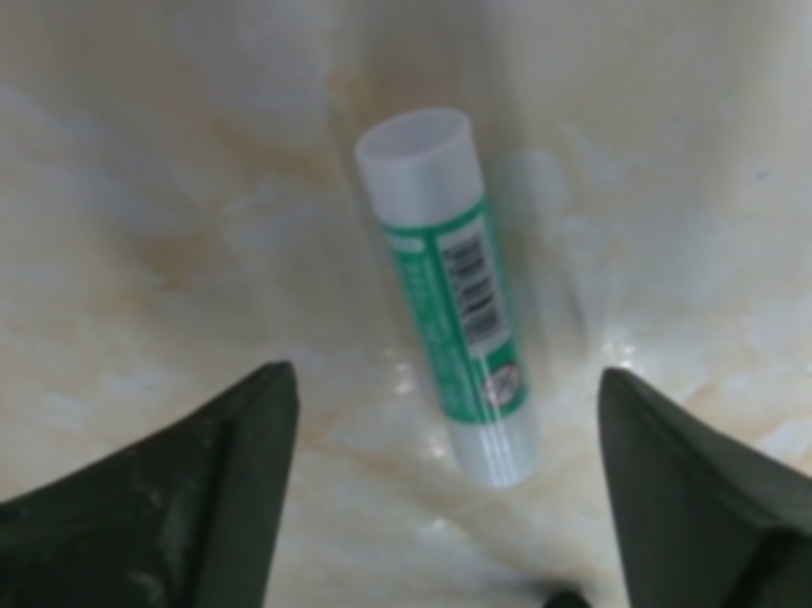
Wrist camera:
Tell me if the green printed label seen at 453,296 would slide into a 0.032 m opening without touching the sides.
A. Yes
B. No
A. Yes
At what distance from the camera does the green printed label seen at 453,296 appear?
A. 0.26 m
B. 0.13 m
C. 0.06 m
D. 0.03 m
B. 0.13 m
